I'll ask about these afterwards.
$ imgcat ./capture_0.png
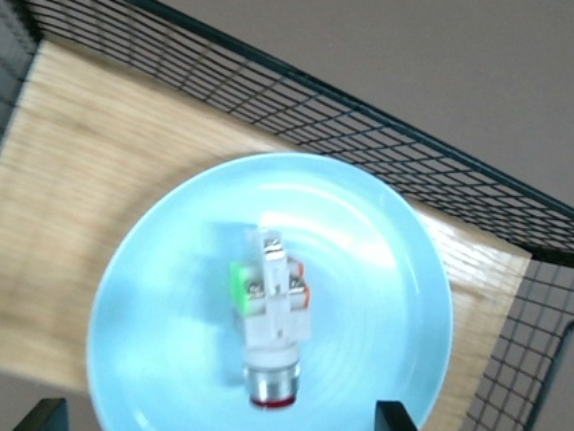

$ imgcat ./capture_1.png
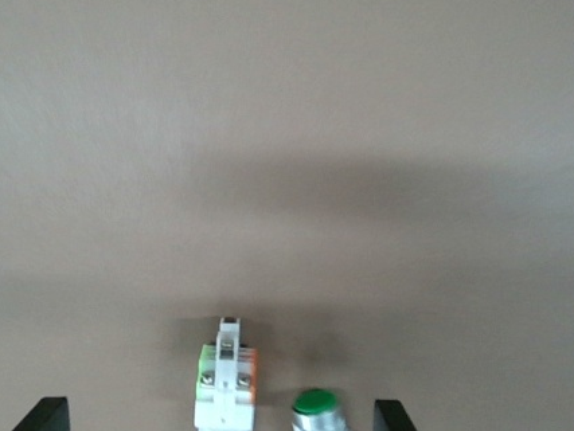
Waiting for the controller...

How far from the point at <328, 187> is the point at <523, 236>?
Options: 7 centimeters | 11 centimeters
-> 11 centimeters
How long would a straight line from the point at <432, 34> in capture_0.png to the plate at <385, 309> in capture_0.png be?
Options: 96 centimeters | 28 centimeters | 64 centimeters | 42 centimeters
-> 28 centimeters
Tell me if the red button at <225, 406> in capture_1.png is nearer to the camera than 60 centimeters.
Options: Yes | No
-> Yes
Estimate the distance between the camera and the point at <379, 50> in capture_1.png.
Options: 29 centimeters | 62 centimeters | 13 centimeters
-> 29 centimeters
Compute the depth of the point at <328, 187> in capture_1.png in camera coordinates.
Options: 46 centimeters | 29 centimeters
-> 29 centimeters
